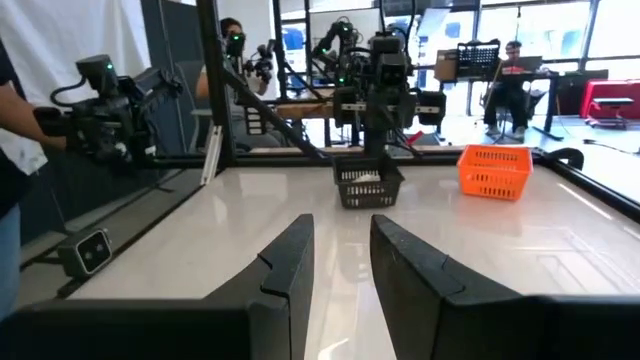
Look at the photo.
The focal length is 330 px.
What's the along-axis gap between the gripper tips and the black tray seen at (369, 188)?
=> 15.6 inches.
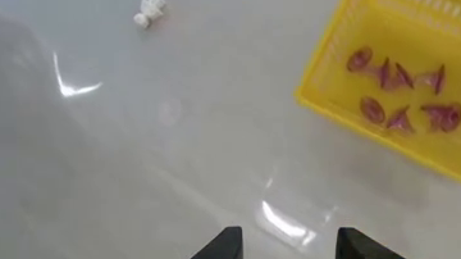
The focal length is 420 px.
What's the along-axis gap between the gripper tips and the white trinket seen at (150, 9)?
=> 12.7 inches.
